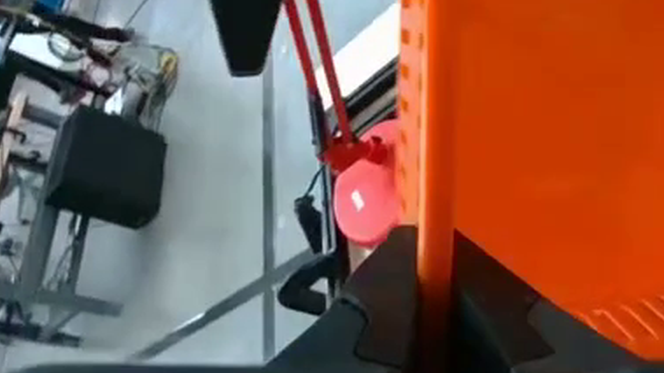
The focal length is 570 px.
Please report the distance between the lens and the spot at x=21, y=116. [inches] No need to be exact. Roughly 145 inches
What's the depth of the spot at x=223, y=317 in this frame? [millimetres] Roughly 2582 millimetres
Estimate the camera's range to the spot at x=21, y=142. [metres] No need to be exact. Roughly 3.57 metres
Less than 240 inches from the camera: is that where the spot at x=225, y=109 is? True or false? True
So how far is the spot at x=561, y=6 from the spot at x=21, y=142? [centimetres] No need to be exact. Roughly 391 centimetres
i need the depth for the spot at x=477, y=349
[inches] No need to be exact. Roughly 3 inches
